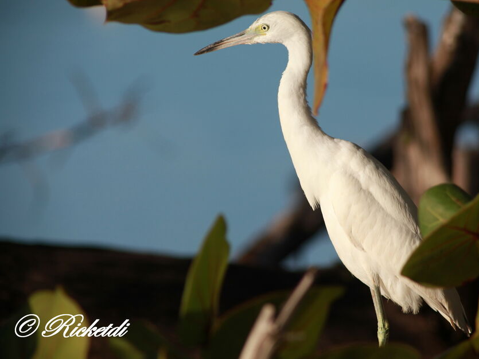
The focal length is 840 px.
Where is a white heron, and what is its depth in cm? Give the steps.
Location: (347, 184)
Edge pixels: (255, 20), (467, 332)
Span in the image = sqrt((467 - 255)**2 + (332 - 20)**2) = 377 px
Physical span ~ 46.0 cm
Distance = focal length * physical span / span in the image = 840 * 46.0 / 377 = 102.5 cm
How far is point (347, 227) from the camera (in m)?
1.037
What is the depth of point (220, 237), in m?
0.533
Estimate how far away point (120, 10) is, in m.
0.599
